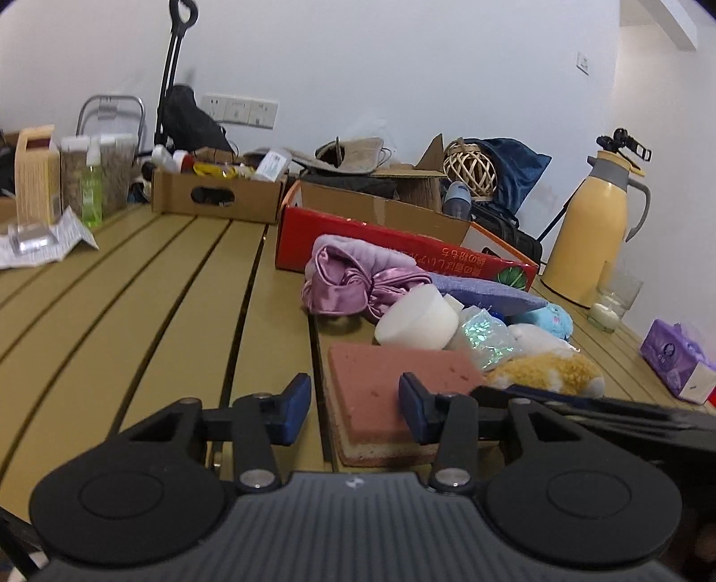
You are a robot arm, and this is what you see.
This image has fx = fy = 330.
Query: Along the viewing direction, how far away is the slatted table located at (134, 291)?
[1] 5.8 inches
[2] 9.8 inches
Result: [2] 9.8 inches
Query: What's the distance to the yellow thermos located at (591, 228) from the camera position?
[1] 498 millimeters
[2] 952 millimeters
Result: [1] 498 millimeters
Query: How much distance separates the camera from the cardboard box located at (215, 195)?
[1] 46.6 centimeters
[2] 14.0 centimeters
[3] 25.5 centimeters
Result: [1] 46.6 centimeters
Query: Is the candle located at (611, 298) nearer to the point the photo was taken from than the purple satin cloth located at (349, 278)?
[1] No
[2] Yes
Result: [1] No
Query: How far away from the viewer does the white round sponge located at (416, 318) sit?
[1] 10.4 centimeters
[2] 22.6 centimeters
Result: [2] 22.6 centimeters
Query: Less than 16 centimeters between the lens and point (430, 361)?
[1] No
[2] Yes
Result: [1] No
